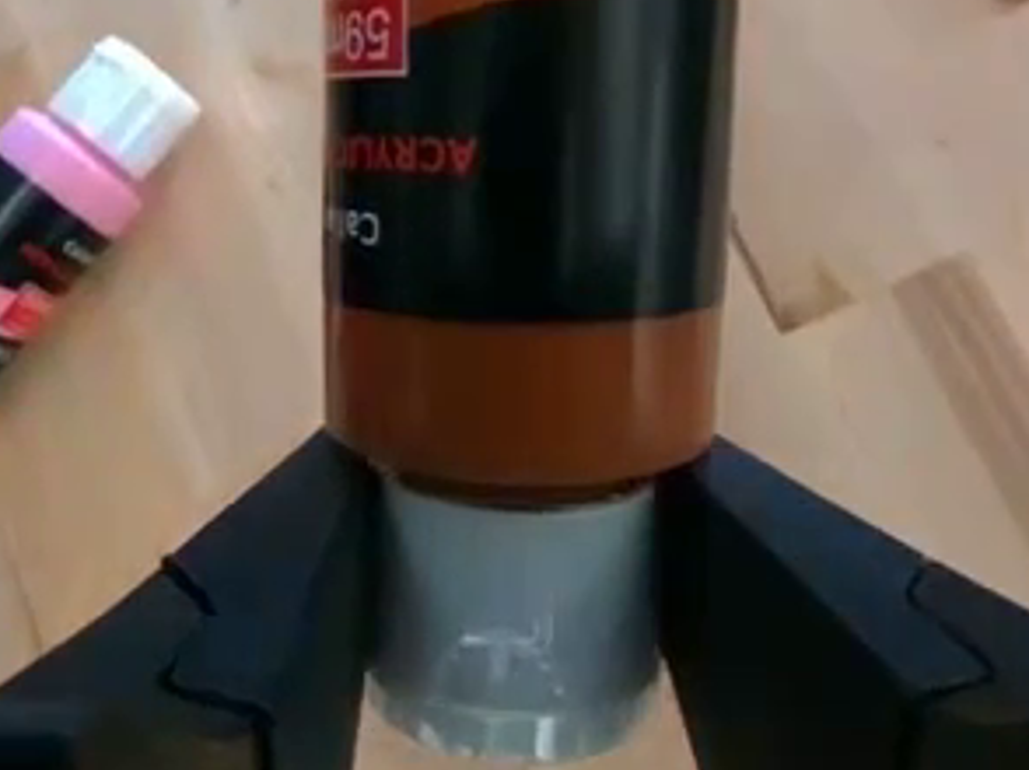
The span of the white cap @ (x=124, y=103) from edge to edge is 26 millimetres.
